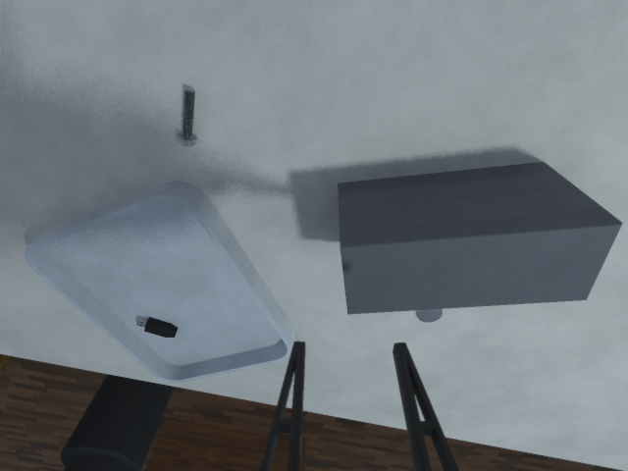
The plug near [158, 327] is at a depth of 10 inches.
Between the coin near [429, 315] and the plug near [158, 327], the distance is 8 inches.
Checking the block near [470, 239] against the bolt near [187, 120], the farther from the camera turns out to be the bolt.
